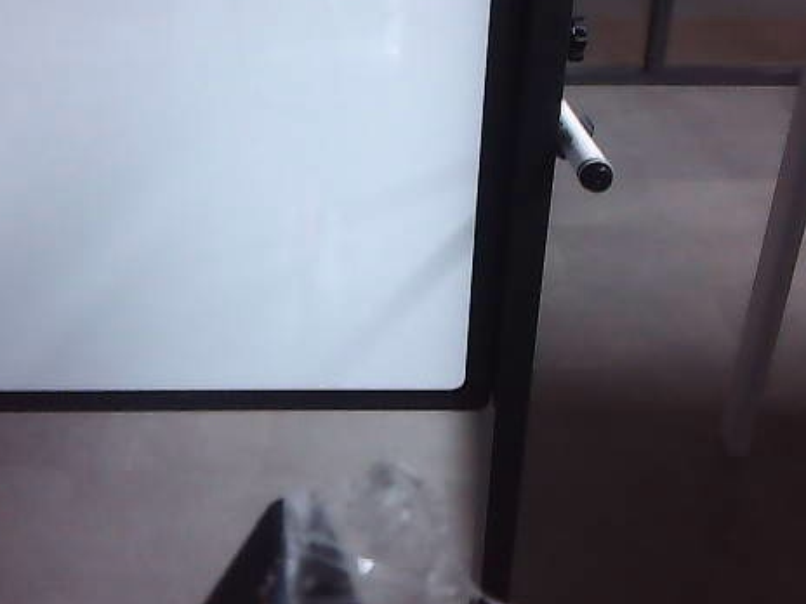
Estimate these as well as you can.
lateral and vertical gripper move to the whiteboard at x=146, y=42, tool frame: 0.110 m left and 0.057 m down.
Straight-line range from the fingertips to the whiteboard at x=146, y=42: 0.340 m.
